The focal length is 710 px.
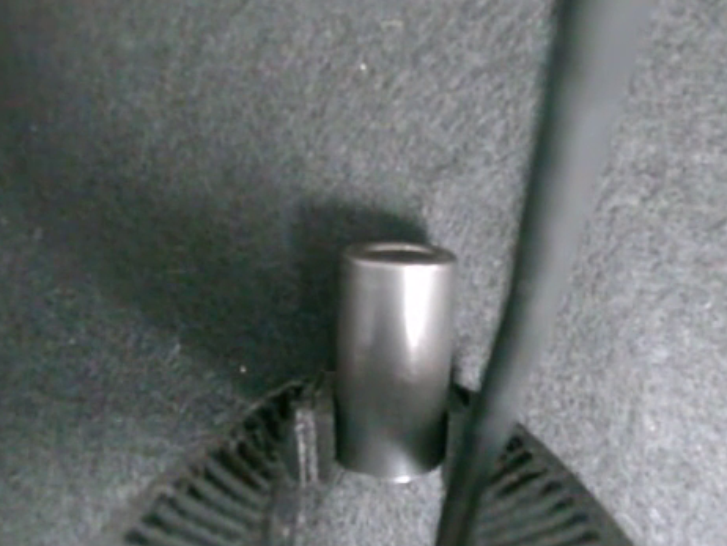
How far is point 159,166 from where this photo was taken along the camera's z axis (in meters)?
0.172

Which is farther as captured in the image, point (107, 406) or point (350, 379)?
point (107, 406)

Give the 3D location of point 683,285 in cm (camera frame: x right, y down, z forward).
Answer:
(7.8, 0.3, 16.9)

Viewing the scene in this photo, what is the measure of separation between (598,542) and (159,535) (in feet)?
0.180

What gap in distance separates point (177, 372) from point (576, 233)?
0.104 metres

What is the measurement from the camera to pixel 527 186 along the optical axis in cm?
16.6

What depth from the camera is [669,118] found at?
164mm

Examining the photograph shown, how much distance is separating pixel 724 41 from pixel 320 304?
11.2cm

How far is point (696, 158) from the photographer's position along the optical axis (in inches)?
6.49

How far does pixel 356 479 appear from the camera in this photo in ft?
0.587

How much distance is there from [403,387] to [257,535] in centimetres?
4.3

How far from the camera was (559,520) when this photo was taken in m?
0.091

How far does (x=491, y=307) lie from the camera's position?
170 mm

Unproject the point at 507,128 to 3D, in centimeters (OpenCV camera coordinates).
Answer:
(3.3, -3.4, 16.5)

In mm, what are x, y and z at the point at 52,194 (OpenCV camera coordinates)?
(-74, -19, 175)

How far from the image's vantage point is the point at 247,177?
0.560ft

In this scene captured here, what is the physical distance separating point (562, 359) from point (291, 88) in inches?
3.64

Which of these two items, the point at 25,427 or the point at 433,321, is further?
the point at 25,427

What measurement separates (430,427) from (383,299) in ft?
0.086

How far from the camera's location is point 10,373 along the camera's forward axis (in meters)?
0.183

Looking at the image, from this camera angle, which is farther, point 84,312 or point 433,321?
point 84,312
